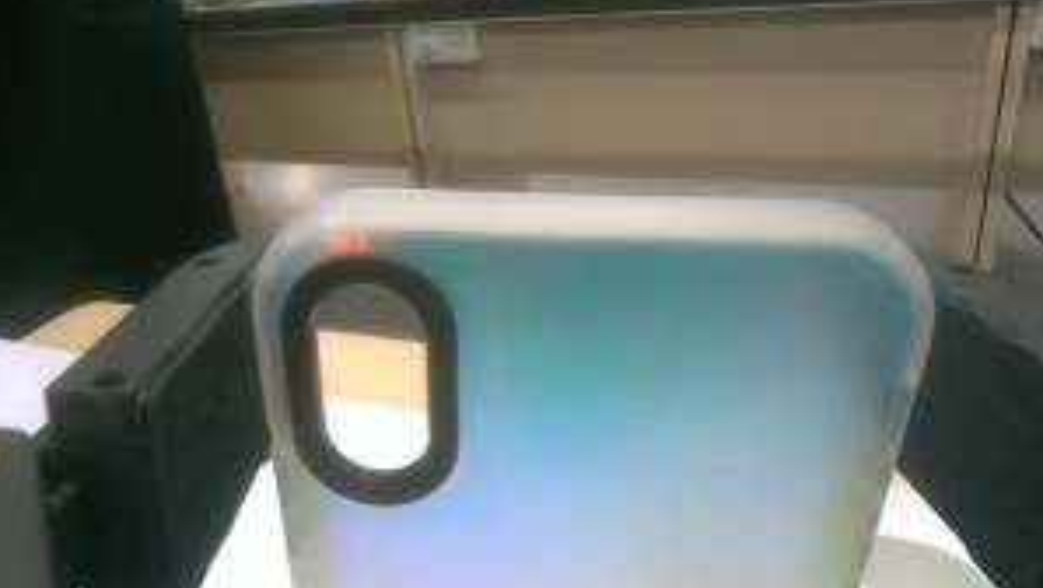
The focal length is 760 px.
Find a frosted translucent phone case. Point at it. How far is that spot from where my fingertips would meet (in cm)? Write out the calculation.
Where the fingertips would meet: pixel (560, 272), depth ≈ 11.2 cm
Frosted translucent phone case: pixel (684, 341), depth ≈ 7.1 cm
Forward = object depth − fingertip depth = 7.1 − 11.2 = -4.1 cm
Right of the fingertips ≈ 0.8 cm
Down from the fingertips ≈ 0.4 cm
Straight-line distance = √(forward² + right² + down²) = √((-4.1)² + 0.8² + 0.4²) = 4.2 cm
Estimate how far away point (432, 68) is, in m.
1.704
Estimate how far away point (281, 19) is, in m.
1.559
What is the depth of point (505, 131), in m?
1.720
